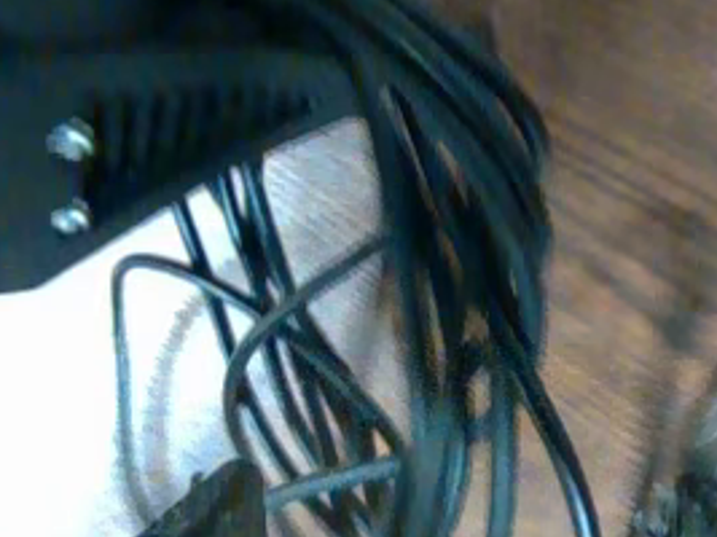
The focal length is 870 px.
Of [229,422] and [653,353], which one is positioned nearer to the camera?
[653,353]

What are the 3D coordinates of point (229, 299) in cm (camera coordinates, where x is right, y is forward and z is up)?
(-3.3, 24.2, -0.8)

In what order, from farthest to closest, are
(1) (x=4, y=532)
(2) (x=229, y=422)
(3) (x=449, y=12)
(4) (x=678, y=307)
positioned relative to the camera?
(1) (x=4, y=532) > (2) (x=229, y=422) > (3) (x=449, y=12) > (4) (x=678, y=307)

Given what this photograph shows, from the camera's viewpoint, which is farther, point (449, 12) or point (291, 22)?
point (449, 12)

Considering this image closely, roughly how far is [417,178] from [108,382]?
0.459ft

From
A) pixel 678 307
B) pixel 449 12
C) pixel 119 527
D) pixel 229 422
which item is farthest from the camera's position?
pixel 119 527

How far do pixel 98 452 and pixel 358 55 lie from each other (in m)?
0.164

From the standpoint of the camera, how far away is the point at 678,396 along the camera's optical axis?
185 mm

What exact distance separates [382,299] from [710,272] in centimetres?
8.0

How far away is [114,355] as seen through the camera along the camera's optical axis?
0.265 metres

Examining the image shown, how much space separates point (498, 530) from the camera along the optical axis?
0.198 meters

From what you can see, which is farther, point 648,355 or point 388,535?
point 388,535

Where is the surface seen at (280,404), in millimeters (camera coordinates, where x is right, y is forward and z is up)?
(-19, 236, -35)

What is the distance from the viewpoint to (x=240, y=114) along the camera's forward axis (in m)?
0.160

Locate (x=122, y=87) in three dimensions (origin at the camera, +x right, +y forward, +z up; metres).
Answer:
(-0.037, 0.141, 0.029)

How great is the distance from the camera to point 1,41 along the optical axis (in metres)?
0.123

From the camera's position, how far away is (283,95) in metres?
0.160

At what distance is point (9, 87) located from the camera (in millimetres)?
126

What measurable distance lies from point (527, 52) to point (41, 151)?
0.109 metres

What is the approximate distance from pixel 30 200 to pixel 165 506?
5.40 inches

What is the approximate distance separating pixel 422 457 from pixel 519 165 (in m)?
0.061

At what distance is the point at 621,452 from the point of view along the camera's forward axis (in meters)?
0.192

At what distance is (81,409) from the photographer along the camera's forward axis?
272 mm
